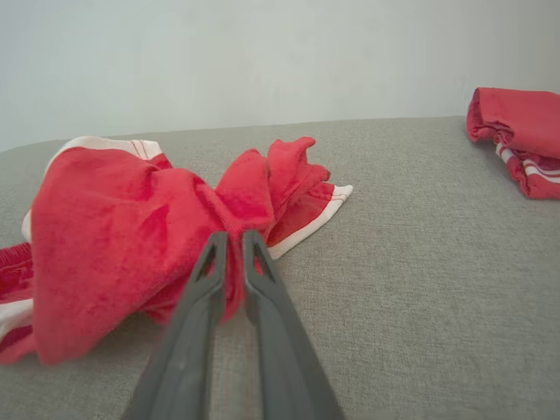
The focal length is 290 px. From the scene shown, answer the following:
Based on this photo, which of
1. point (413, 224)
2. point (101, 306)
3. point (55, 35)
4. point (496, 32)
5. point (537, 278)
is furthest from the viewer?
point (55, 35)

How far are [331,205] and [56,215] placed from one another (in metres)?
0.183

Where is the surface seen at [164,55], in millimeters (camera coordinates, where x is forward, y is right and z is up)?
(555, -226, 305)

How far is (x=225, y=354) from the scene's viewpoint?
0.484 feet

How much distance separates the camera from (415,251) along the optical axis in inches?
7.70

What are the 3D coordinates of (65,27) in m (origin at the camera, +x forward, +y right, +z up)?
(0.549, -0.440, 0.379)

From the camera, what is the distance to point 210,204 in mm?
139

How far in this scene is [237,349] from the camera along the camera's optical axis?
0.490 ft

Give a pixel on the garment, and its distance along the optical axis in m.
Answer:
[117,233], 0.132 m

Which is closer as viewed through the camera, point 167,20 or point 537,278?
point 537,278

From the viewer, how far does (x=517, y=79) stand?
0.507 metres

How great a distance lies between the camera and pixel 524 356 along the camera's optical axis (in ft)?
0.462

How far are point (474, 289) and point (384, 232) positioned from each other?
63mm

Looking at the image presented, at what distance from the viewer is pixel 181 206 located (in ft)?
0.459

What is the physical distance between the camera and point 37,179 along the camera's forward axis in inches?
12.96

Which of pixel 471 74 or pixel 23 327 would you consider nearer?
pixel 23 327

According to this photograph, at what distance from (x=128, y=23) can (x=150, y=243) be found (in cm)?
59.6

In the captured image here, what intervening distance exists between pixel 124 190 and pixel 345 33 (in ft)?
1.622
